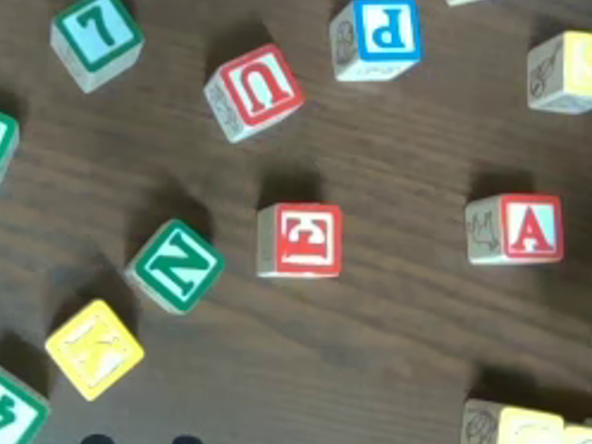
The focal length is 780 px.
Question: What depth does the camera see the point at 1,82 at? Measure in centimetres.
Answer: 33.4 cm.

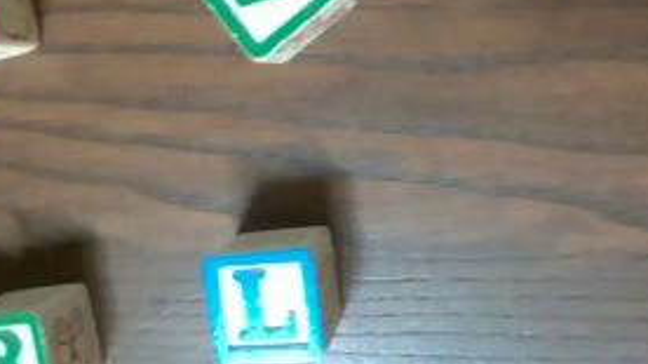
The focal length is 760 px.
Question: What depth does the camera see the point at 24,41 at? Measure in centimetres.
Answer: 22.4 cm.

